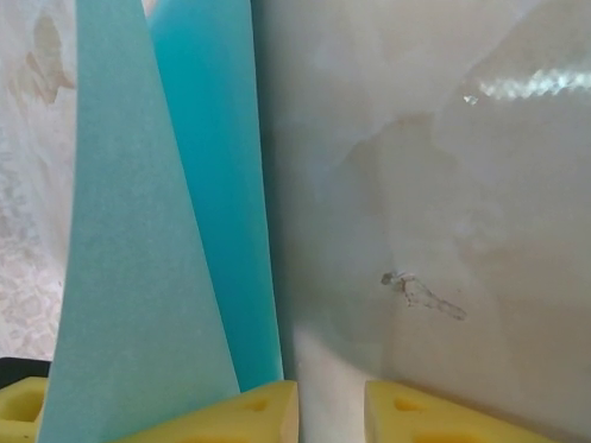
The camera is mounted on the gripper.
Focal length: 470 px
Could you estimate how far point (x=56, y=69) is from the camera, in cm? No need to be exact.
~17 centimetres
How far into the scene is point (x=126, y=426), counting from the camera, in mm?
~71 millimetres
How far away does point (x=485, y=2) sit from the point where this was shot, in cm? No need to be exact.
~6 centimetres
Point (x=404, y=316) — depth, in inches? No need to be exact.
~3 inches
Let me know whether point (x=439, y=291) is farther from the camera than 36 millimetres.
yes
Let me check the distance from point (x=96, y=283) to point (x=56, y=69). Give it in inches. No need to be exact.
~5 inches
